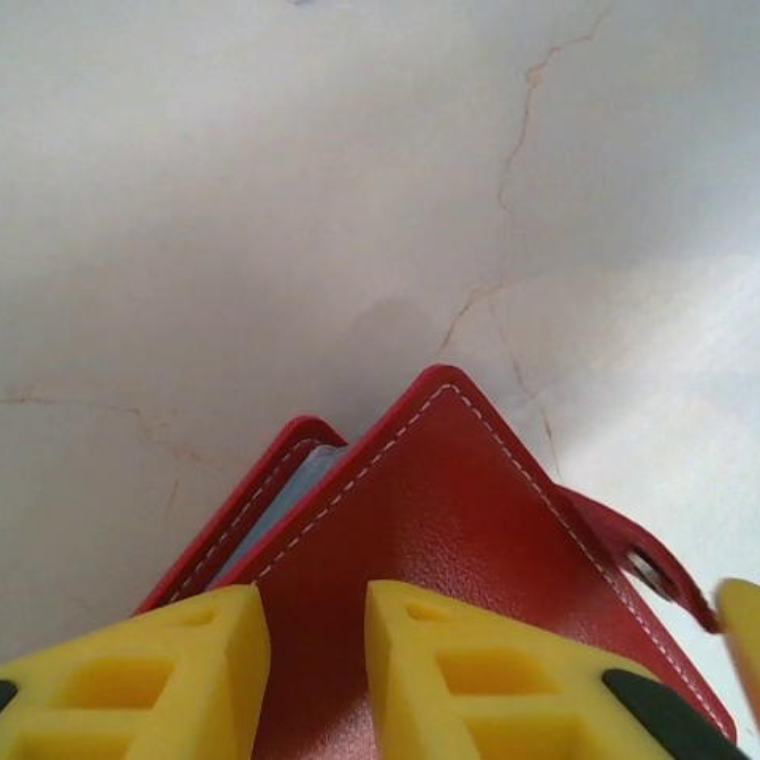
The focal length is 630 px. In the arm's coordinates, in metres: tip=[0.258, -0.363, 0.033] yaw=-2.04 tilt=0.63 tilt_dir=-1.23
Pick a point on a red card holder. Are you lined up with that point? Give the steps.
Red card holder: at (440, 505)
Spot straight below the gripper: (308, 610)
Error right in the picture ≈ 0.022 m
Error up in the picture ≈ 0.014 m
Picture right, in the arm's axes = (cos(yaw), sin(yaw)) = (cos(-2.04), sin(-2.04)) = (-0.452, -0.892)
Picture up, in the arm's axes = (-sin(yaw), cos(yaw)) = (0.892, -0.452)
Move = error right × picture right + error up × picture up = 0.022 × (-0.452, -0.892) + 0.014 × (0.892, -0.452) = (0.003, -0.026) m
Goal = tip + move = (0.258, -0.363) + (0.003, -0.026) = (0.261, -0.389) m
Length of the move = √(0.003² + (-0.026)²) = 0.026 m
Lined up (within 0.02 m)? 0.026 ≥ 0.02, so no
